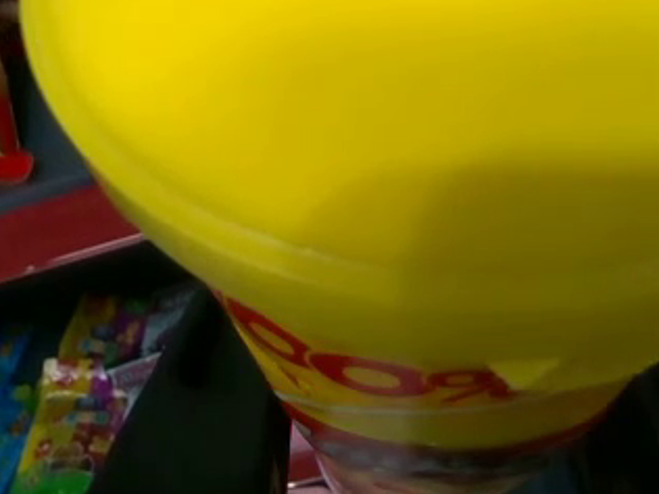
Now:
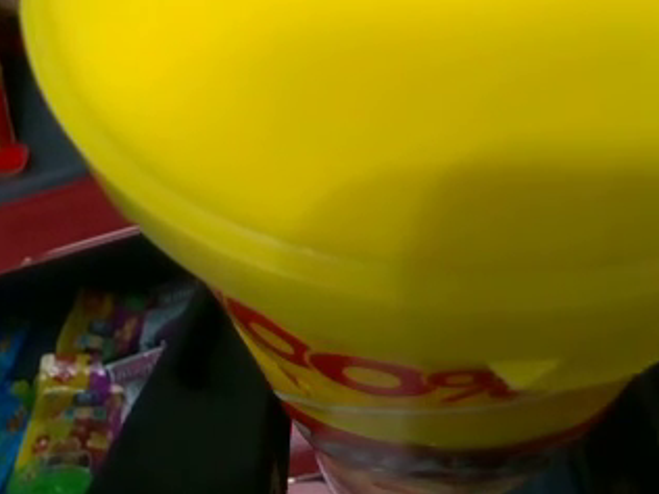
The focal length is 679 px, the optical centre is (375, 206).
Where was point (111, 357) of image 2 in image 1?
[113, 362]
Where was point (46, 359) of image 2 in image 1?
[49, 363]
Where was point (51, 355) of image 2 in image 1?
[53, 359]
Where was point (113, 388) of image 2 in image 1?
[115, 393]
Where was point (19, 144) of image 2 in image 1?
[24, 152]
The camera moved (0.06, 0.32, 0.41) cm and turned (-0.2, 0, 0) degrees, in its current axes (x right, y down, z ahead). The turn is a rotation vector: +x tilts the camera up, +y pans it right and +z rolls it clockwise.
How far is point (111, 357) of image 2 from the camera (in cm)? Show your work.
Same point in image 1: (113, 362)
Lens distortion: small
With the camera's turn undone = (113, 362) rotated by (0.2, 0, 0) degrees = (113, 360)
Disparity in y = 360 - 357 = 3 px, too small to triangulate
Depth by eye ≈ 76.9 cm
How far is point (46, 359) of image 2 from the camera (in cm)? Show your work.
Same point in image 1: (49, 363)
Lens distortion: small
With the camera's turn undone = (49, 363) rotated by (0.2, 0, 0) degrees = (49, 361)
Disparity in x = 49 - 46 = 3 px, too small to triangulate
Depth by eye ≈ 77.5 cm
